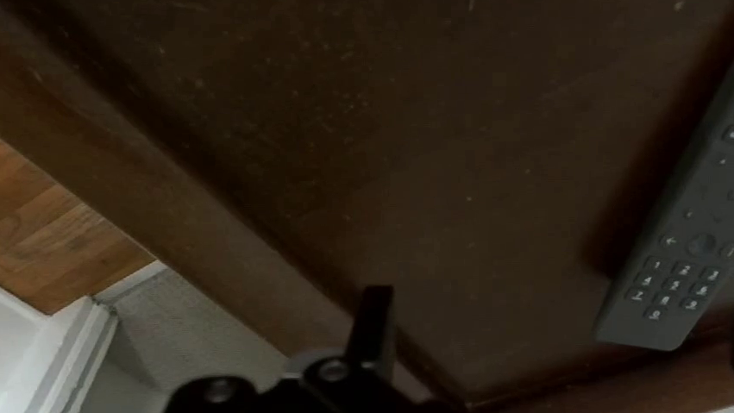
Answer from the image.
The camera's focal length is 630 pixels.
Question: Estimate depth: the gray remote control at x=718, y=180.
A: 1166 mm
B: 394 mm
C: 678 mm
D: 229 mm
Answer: D

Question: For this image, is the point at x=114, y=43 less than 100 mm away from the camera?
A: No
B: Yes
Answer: A

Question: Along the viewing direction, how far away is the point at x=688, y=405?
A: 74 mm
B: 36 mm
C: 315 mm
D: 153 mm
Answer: C

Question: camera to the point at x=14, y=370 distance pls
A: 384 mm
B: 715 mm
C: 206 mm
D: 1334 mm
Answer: D

